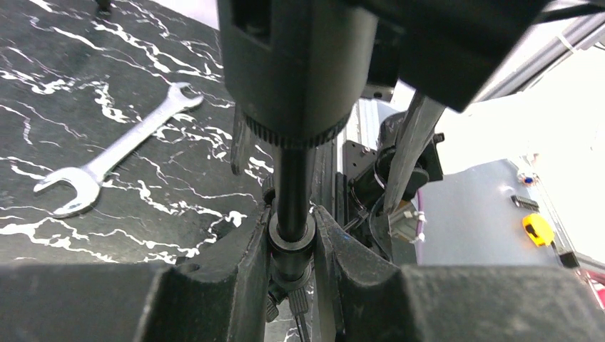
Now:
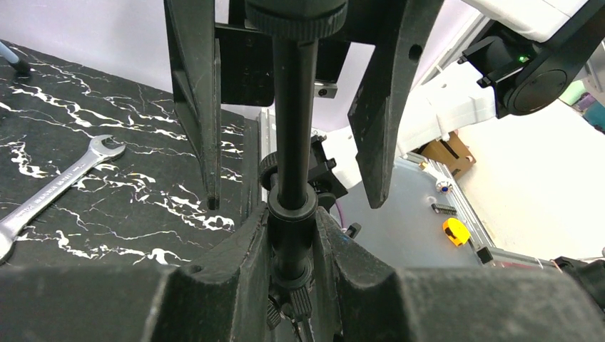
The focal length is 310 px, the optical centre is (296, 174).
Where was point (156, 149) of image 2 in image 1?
[232, 104]
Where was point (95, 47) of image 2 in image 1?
out of view
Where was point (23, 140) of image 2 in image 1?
[106, 81]
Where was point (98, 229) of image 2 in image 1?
[178, 183]
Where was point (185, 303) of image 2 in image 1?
on the gripper
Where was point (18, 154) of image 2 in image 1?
[101, 95]
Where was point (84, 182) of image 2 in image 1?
[163, 131]
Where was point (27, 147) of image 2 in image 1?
[110, 88]
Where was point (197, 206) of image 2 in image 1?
[272, 170]
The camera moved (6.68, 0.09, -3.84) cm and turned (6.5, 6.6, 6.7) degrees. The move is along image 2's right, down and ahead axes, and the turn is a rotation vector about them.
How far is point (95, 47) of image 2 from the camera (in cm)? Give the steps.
Same point in image 1: out of view, so can't triangulate
Depth ≈ 53.7 cm
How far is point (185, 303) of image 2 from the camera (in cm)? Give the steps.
Same point in image 1: it moves with the camera, so can't triangulate
Depth ≈ 4.4 cm
